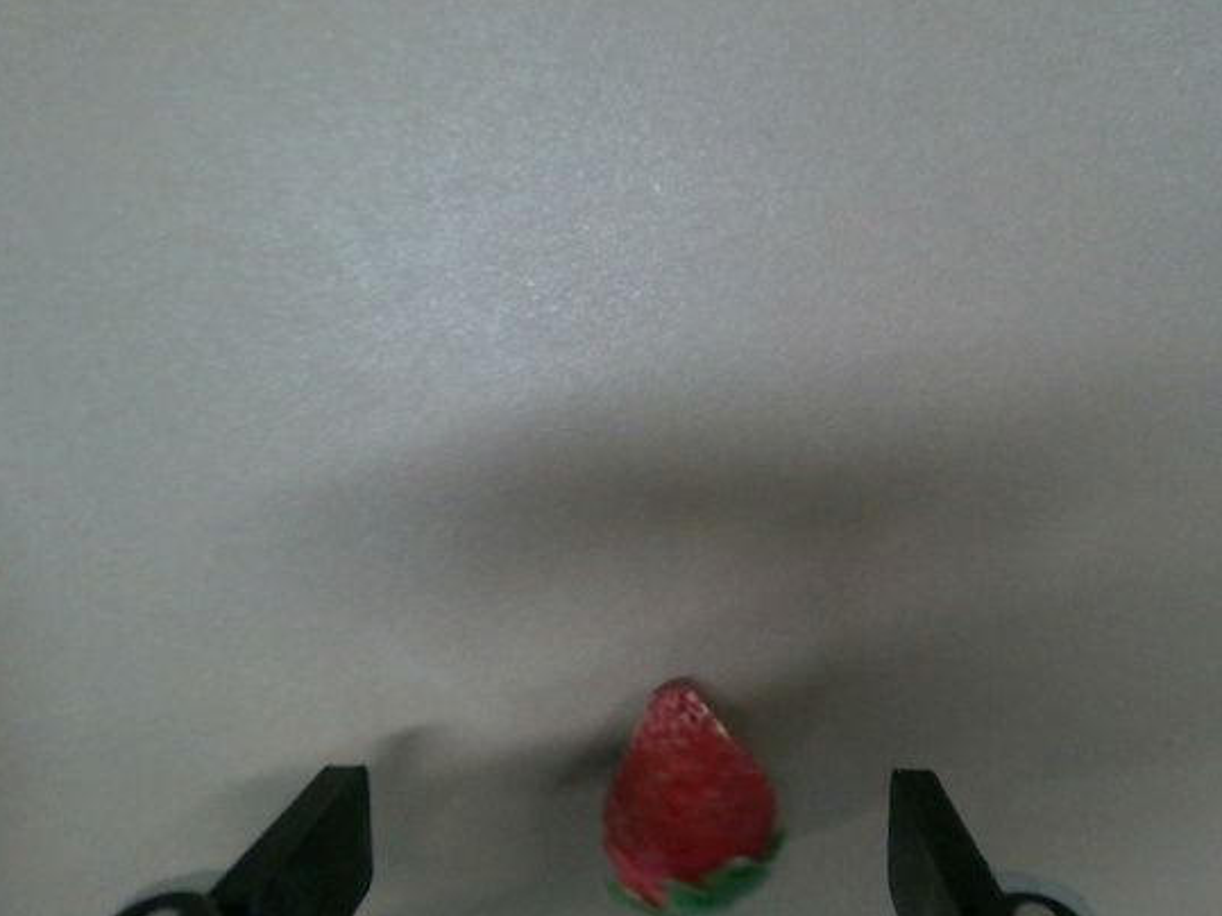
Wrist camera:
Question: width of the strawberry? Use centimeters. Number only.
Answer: 3.0

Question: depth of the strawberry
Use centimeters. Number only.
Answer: 14.2

